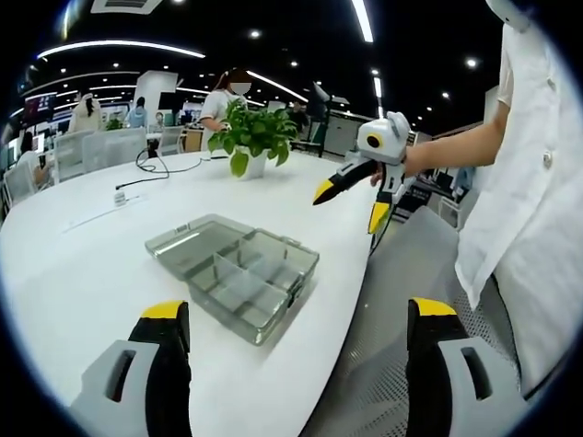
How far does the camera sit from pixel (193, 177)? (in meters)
Roughly 0.677 meters.
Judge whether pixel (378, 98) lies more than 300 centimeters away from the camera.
Yes.
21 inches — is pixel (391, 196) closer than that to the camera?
Yes.
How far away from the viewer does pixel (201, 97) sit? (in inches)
About 171.1 inches from the camera.
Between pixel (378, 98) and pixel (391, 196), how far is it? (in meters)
Best guess: 5.547 meters.
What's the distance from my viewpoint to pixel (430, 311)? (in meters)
Maybe 0.073 meters.
